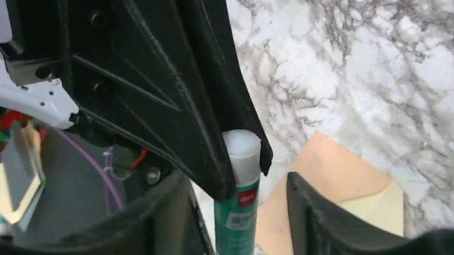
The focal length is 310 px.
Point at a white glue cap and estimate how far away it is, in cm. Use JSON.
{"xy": [242, 141], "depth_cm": 11.6}
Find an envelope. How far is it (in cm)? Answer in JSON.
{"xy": [342, 177], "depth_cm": 36.0}
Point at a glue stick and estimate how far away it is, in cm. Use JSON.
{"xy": [235, 213], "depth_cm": 12.4}
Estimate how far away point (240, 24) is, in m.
0.53
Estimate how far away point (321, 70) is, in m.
0.42
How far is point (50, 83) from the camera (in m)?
0.41
